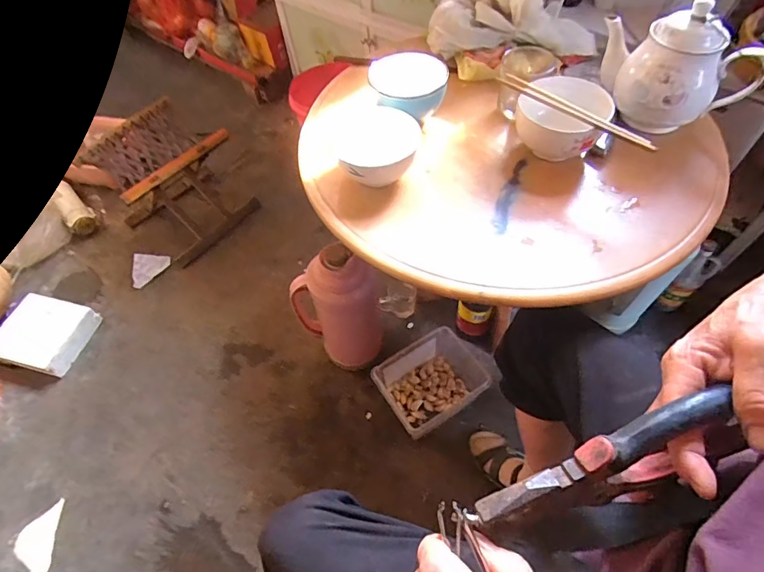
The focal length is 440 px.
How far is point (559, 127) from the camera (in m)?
0.597
